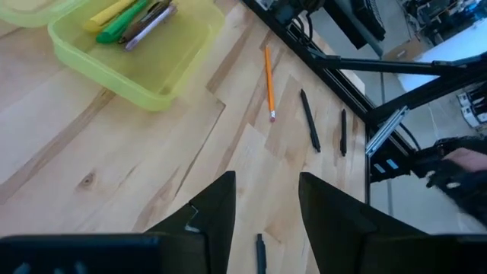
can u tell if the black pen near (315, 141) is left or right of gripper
right
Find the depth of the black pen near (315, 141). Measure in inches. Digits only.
19.1
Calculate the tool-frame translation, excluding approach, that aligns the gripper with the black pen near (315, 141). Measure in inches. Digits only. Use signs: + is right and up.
(4.9, -4.5)
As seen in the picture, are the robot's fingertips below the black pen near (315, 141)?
yes
